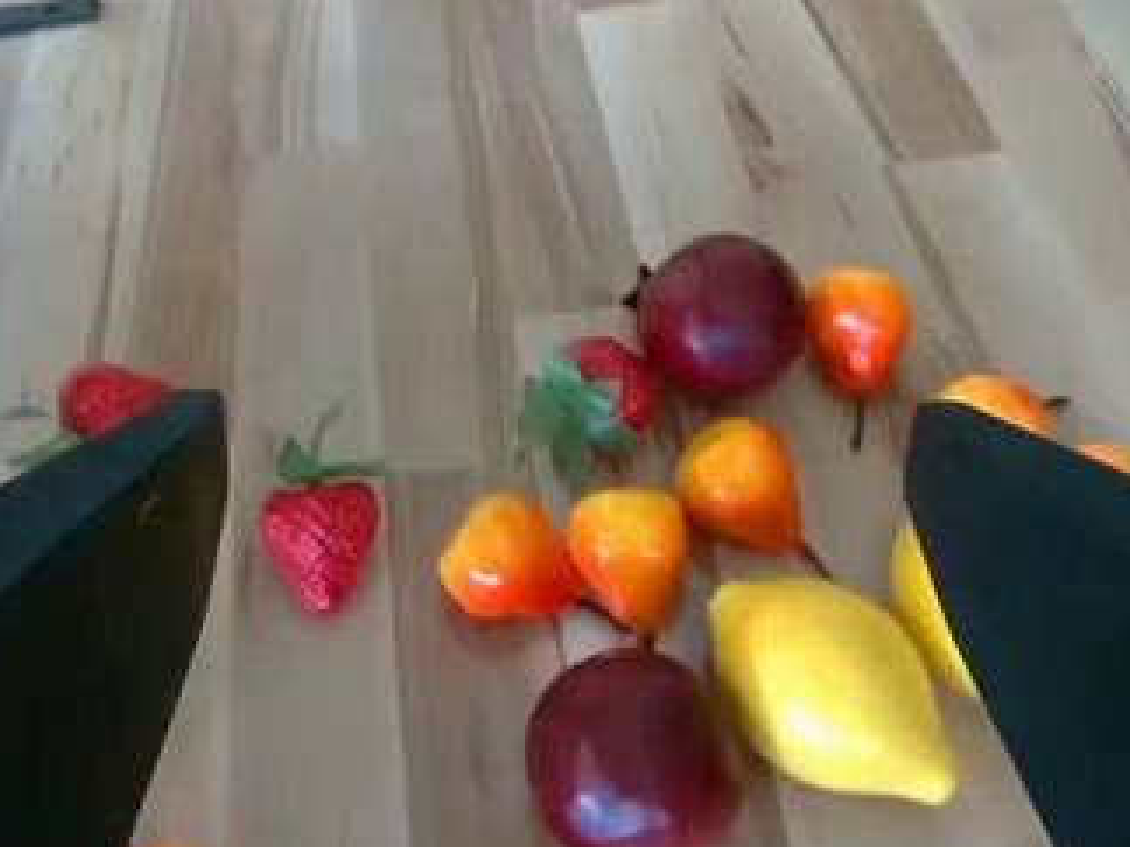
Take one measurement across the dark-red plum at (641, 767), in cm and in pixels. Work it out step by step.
True size: about 4.9 cm
Edge pixels: (535, 706), (732, 819)
Size in pixels = sqrt((732 - 535)^2 + (819 - 706)^2) = 227 px
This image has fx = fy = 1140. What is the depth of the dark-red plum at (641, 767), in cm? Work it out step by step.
Distance = focal length * true size / size in pixels = 1140 * 4.9 / 227 = 24.6 cm
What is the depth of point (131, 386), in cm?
34.1
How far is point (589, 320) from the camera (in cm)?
37.3
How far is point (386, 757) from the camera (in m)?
0.29
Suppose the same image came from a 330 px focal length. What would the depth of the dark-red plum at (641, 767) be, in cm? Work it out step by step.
Distance = focal length * true size / size in pixels = 330 * 4.9 / 227 = 7.1 cm
